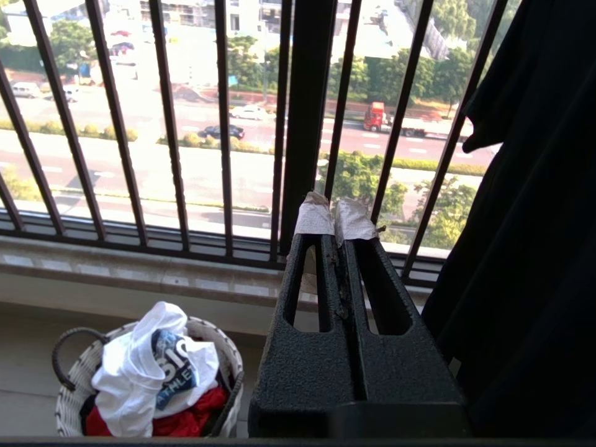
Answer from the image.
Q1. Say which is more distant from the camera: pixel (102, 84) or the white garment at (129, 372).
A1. pixel (102, 84)

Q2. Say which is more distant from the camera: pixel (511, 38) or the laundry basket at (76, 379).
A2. the laundry basket at (76, 379)

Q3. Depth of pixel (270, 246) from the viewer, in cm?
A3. 114.3 centimeters

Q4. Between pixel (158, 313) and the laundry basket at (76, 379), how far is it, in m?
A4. 0.234 meters

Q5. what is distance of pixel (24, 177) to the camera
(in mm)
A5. 1118 millimeters

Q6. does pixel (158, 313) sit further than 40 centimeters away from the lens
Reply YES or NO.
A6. YES

